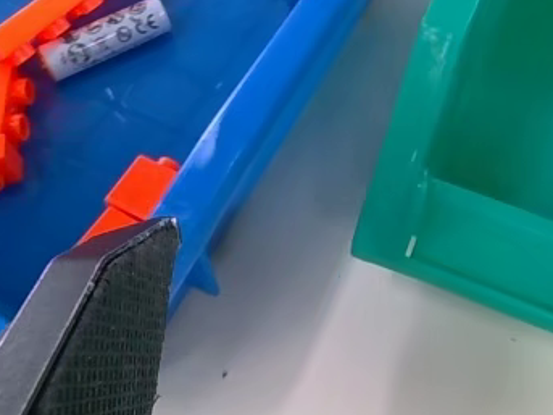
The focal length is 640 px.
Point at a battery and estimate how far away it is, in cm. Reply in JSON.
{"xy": [137, 23], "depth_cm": 23.7}
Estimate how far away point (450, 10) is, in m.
0.175
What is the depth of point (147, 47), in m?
0.247
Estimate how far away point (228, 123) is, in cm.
16.1
